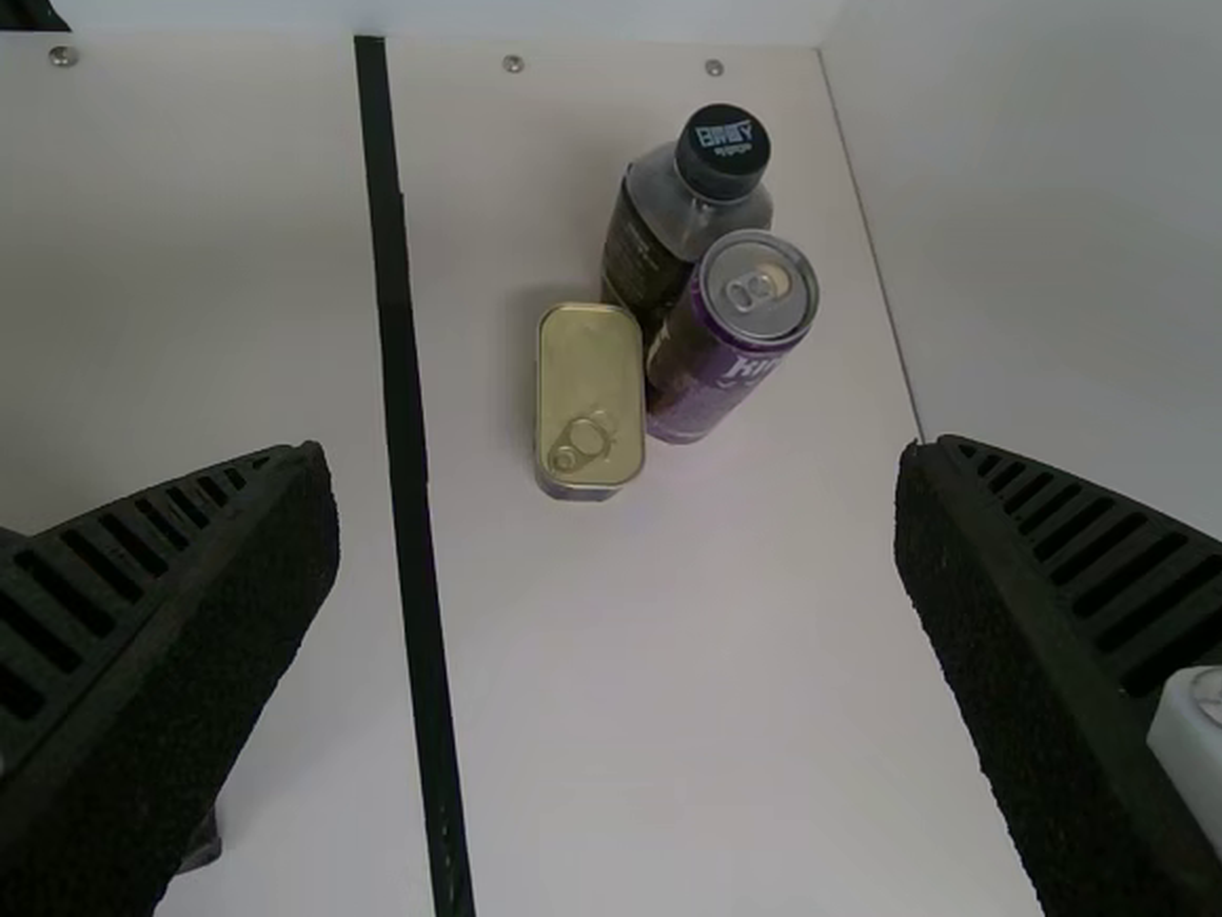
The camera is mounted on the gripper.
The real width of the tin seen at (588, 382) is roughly 5.6 cm.
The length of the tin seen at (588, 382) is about 10.0 cm.
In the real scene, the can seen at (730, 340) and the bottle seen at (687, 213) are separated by 6.9 cm, point to point.
